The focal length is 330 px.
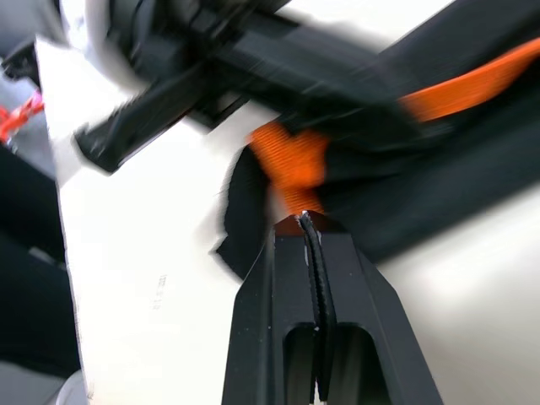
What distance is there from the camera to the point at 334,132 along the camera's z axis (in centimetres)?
9.9

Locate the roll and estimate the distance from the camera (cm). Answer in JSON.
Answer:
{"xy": [291, 164], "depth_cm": 11.2}

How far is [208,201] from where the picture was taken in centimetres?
14.4

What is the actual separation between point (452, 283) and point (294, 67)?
2.96 inches

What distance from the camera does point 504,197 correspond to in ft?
0.344

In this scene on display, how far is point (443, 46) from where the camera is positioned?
4.13 inches

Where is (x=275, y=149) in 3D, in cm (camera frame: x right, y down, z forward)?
(0.2, -1.8, 11.6)

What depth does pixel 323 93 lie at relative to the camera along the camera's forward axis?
0.293 feet

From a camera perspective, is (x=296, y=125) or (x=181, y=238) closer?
(x=296, y=125)

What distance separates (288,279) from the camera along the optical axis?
0.064m

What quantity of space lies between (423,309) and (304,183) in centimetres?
5.6

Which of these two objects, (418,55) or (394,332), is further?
(418,55)

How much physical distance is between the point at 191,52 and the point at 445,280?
4.03 inches

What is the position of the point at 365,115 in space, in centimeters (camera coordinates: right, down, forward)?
(2.6, -2.3, 8.8)

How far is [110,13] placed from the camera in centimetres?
10.4

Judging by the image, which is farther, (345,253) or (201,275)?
(201,275)

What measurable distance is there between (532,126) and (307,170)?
0.251 feet

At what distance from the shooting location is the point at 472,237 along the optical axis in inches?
3.72
